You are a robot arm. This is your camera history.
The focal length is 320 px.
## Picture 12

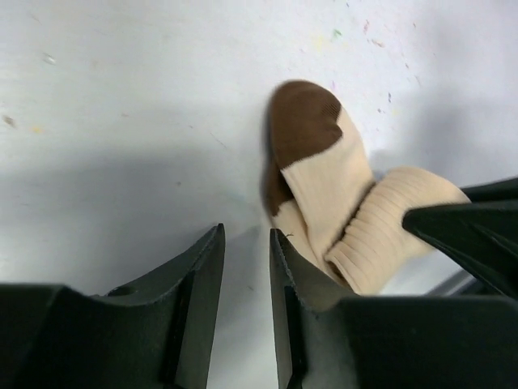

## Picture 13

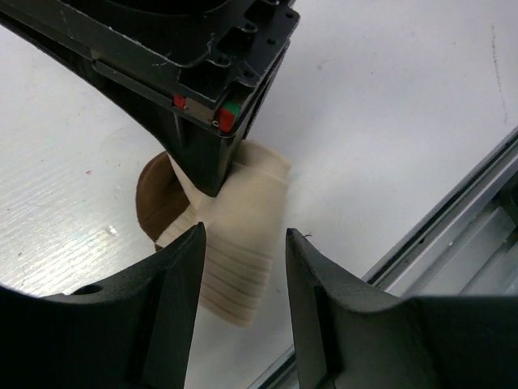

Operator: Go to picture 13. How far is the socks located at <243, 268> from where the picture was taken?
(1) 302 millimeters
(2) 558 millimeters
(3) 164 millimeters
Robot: (3)
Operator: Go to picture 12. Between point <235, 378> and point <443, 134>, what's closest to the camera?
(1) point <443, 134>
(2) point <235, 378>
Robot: (2)
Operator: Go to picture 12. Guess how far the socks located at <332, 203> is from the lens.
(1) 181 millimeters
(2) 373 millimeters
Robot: (1)
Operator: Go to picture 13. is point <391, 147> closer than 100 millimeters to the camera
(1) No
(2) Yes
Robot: (1)
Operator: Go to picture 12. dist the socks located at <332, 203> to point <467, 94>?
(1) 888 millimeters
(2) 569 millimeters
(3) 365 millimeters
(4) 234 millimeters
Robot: (4)
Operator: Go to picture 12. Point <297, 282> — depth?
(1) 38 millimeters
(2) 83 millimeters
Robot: (2)
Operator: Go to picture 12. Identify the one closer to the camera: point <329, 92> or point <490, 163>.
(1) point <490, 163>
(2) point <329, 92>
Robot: (2)
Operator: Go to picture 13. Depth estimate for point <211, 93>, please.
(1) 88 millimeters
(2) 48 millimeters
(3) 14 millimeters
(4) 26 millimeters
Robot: (1)
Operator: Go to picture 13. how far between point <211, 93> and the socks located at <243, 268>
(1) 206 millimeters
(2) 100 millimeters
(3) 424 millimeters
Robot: (2)
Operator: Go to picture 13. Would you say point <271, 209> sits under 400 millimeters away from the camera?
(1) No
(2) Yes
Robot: (2)
